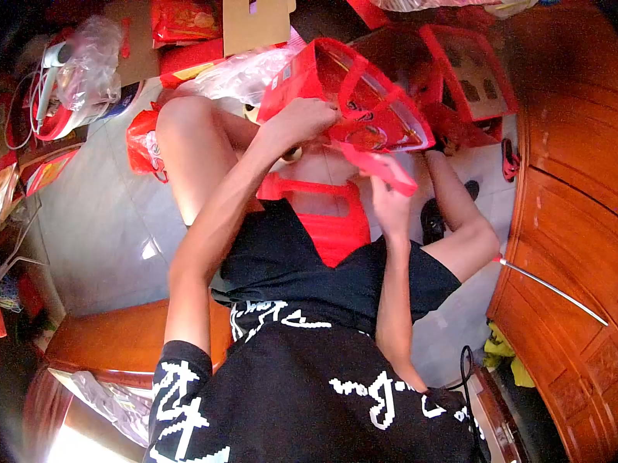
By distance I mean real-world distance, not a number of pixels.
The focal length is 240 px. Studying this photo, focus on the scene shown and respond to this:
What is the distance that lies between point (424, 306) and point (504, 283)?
4.343 feet

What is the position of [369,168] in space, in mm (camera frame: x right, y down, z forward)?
(99, -105, 377)

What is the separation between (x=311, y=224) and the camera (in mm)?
573

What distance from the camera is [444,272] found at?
50.0 centimetres

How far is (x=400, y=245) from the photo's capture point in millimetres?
374

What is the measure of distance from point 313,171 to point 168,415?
79.6 centimetres

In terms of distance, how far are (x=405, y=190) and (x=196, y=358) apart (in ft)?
1.243

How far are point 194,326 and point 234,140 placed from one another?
308 millimetres

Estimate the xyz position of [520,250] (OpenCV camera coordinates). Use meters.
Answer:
(1.318, 0.103, 1.049)

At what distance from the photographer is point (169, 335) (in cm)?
23.6

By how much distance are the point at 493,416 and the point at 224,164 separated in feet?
21.915

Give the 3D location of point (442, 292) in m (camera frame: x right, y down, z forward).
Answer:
(0.321, 0.144, 0.495)

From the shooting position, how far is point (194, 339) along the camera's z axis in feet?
0.764

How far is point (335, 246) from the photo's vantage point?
1.931 ft

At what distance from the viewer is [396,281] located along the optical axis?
38.6 cm

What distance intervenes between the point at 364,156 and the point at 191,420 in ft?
1.398

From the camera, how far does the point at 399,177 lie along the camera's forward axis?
366 millimetres

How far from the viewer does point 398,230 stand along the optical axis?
373mm
